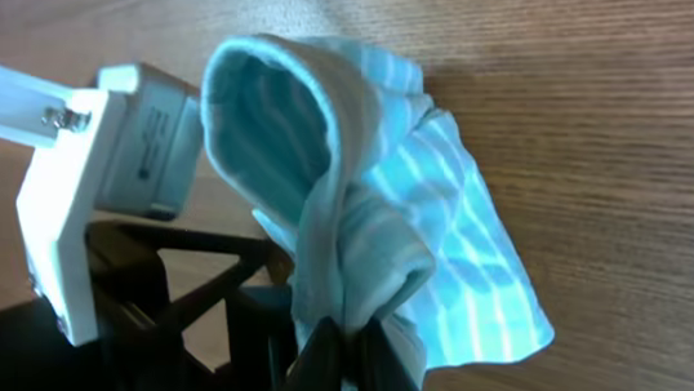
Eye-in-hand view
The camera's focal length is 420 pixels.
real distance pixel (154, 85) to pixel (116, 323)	7 cm
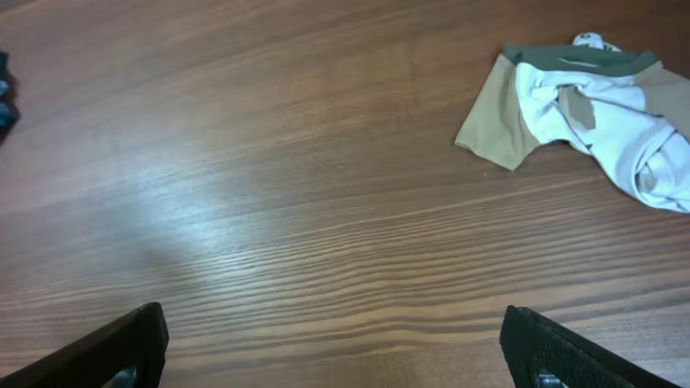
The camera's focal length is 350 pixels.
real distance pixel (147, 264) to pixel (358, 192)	30 cm
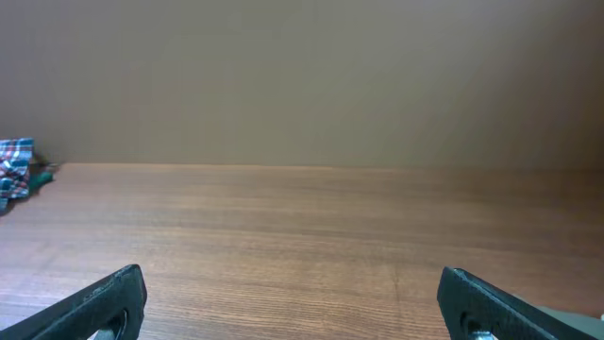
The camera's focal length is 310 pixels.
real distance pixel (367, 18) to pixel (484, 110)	26 cm
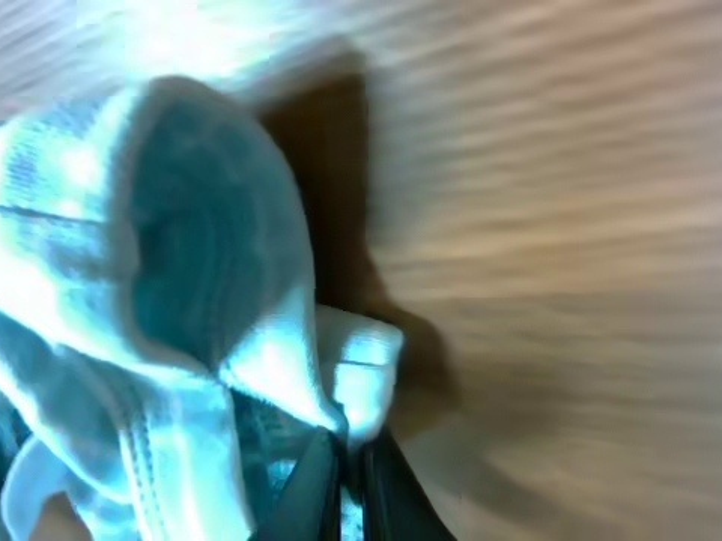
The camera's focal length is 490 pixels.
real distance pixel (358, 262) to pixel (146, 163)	4 cm
